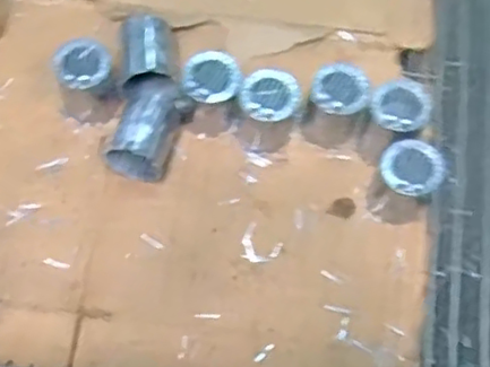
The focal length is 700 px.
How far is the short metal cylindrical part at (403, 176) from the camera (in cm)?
104.4
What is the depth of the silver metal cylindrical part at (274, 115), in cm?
108.0
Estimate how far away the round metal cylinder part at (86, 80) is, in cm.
109.6
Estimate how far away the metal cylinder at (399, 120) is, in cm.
107.4
